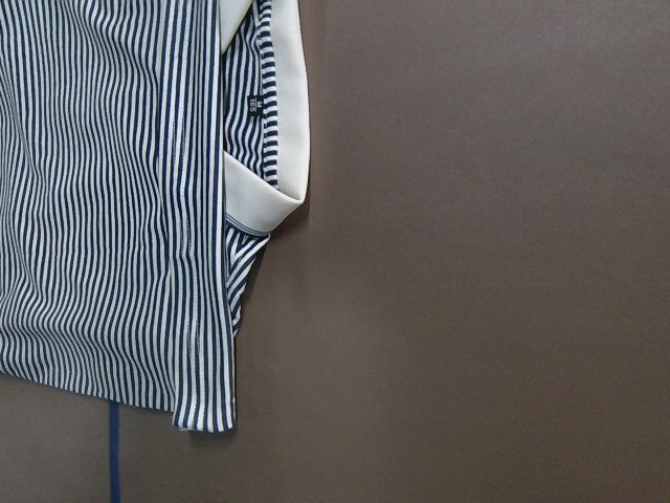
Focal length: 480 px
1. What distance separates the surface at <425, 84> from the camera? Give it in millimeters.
Approximately 291 mm.
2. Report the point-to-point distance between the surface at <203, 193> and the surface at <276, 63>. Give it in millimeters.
They're about 100 mm apart.
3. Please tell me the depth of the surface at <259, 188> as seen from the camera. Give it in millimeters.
Approximately 314 mm.
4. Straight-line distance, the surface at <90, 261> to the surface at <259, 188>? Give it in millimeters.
Around 162 mm.
